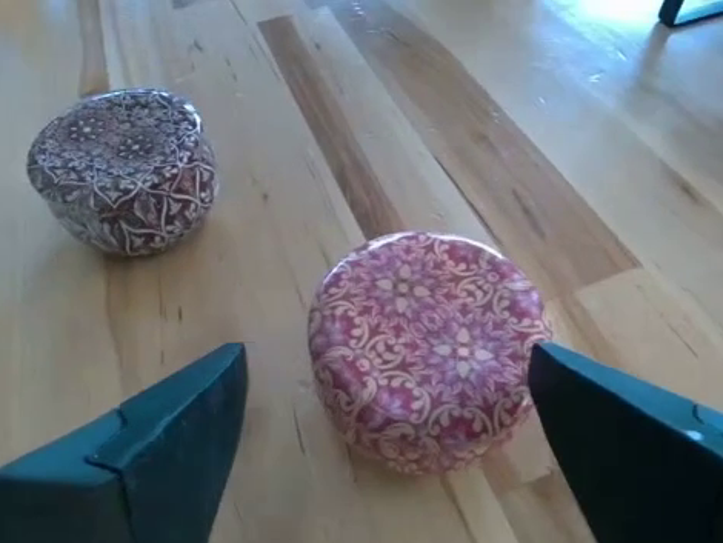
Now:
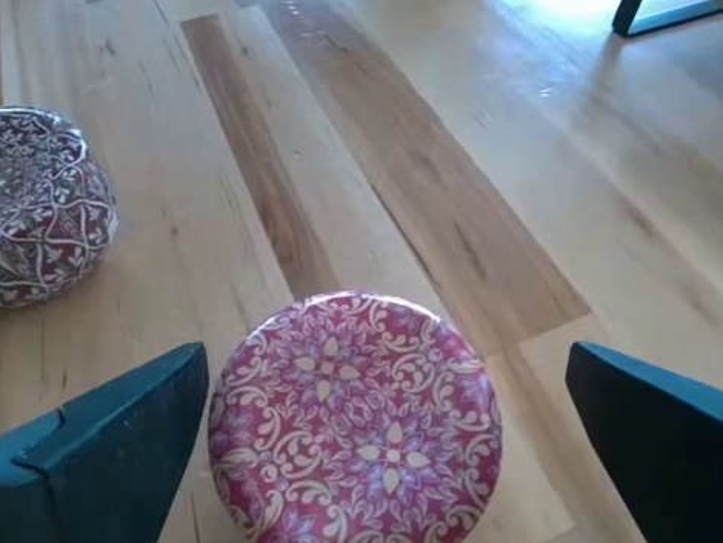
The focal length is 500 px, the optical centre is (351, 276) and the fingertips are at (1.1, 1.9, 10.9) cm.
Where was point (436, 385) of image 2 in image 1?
[494, 299]
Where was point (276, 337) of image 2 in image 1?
[358, 265]
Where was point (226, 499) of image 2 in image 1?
[329, 385]
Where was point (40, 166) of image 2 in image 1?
[166, 134]
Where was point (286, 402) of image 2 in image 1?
[372, 313]
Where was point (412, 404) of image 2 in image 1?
[475, 314]
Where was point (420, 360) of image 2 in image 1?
[480, 281]
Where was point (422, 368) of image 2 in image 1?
[482, 287]
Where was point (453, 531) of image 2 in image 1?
[516, 406]
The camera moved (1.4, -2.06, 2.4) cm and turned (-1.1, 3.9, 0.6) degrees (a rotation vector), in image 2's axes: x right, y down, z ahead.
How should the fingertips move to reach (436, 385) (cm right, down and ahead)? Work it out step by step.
Same point in image 1: (494, 299)
Lens distortion: small
Without the rotation = (494, 299) rotated by (1.1, -3.9, -0.6) degrees = (458, 288)
Disparity in y = 288 - 385 = -97 px
Pixels from centre = 288 - 276 = 12 px
Depth = (focal length * move down - pixels from centre * move ahead) / disparity = (500 * (-2.06) - 12 * 2.4) / (-97) = (-1030 - 28.8) / (-97) = -1058.8 / (-97) = 10.9 cm
Right of the camera = (x - centre x) * depth / focal length = (436 - 351) * 10.9 / 500 = 1.9 cm
Down from the camera = (y - centre y) * depth / focal length = (385 - 276) * 10.9 / 500 = 2.4 cm
From the fingertips = (right, down, depth) - fingertips = (1.9, 2.4, 10.9) - (1.1, 1.9, 10.9) = (0.8, 0.5, 0.0) cm
Is that point where the fingertips would close? yes
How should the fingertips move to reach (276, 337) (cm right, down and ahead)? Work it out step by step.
Same point in image 1: (358, 265)
Lens distortion: small
Without the rotation = (358, 265) rotated by (1.1, -3.9, -0.6) degrees = (324, 255)
Disparity in y = 255 - 337 = -82 px
Pixels from centre = 255 - 276 = -21 px
Depth = (focal length * move down - pixels from centre * move ahead) / disparity = (500 * (-2.06) - (-21) * 2.4) / (-82) = (-1030 - (-50.4)) / (-82) = -979.6 / (-82) = 11.9 cm
Right of the camera = (x - centre x) * depth / focal length = (276 - 351) * 11.9 / 500 = -1.8 cm
Down from the camera = (y - centre y) * depth / focal length = (337 - 276) * 11.9 / 500 = 1.5 cm
From the fingertips = (right, down, depth) - fingertips = (-1.8, 1.5, 11.9) - (1.1, 1.9, 10.9) = (-2.9, -0.4, 1.0) cm
Is that point where the fingertips would close? maybe
